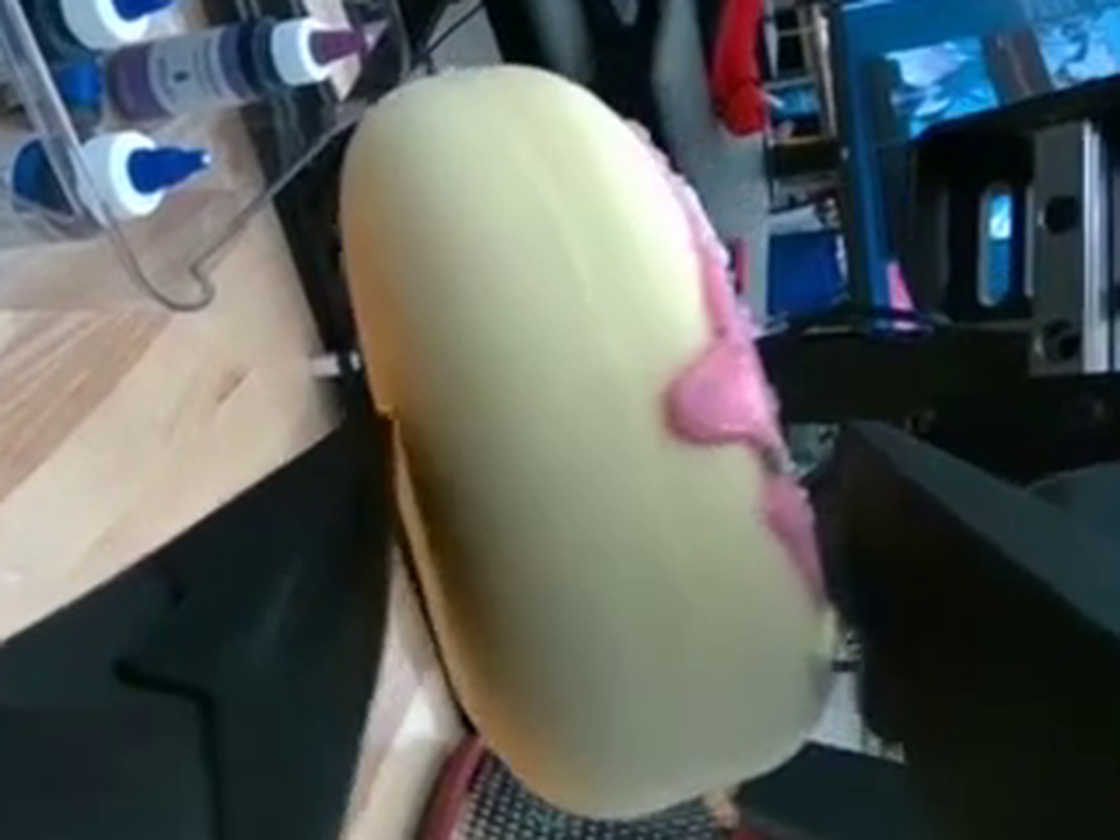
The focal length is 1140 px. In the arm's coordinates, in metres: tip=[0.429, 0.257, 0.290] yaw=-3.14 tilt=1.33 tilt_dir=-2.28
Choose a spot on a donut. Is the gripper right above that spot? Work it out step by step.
Donut: at (565, 460)
Where the gripper would land: left of the image
Error right in the image ≈ -0.017 m, ignoring height (the point only appears right of the landing spot because of the viewpoint)
Error up in the image ≈ -0.004 m
Image right, in the arm's axes = (cos(yaw), sin(yaw)) = (cos(-3.14), sin(-3.14)) = (-1.000, -0.002)
Image up, in the arm's axes = (-sin(yaw), cos(yaw)) = (0.002, -1.000)
Move = error right × image right + error up × image up = -0.017 × (-1.000, -0.002) + (-0.004) × (0.002, -1.000) = (0.017, 0.004) m
Target = tip + move = (0.429, 0.257) + (0.017, 0.004) = (0.446, 0.261) m
Distance to move = √(0.017² + 0.004²) = 0.017 m
Lined up (within 0.02 m)? 0.017 < 0.02, so yes
